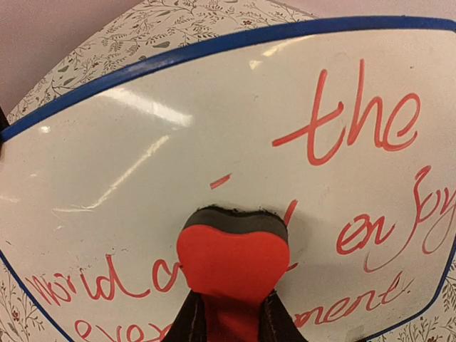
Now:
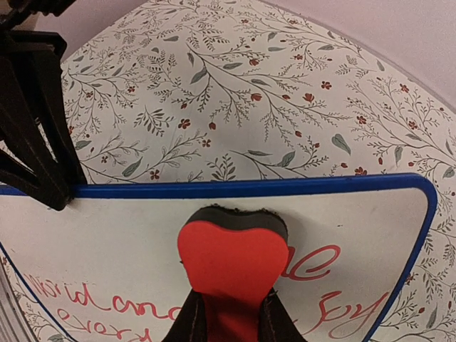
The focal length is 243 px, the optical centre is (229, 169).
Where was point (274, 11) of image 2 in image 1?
[282, 10]
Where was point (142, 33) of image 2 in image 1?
[131, 39]
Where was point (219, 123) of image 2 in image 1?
hidden
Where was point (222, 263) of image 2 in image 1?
moved
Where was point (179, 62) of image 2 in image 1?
hidden
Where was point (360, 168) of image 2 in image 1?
hidden
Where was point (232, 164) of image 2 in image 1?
hidden
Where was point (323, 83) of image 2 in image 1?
hidden
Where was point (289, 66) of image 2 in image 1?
hidden
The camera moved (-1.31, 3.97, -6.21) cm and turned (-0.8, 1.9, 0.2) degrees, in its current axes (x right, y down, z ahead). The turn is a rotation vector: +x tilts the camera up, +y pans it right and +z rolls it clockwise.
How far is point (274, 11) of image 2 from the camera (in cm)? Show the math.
Same point in image 1: (282, 10)
Lens distortion: too large to triangulate
Depth by eye ≈ 41.7 cm
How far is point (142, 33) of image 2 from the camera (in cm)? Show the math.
Same point in image 1: (131, 39)
Lens distortion: too large to triangulate
Depth by eye ≈ 42.8 cm
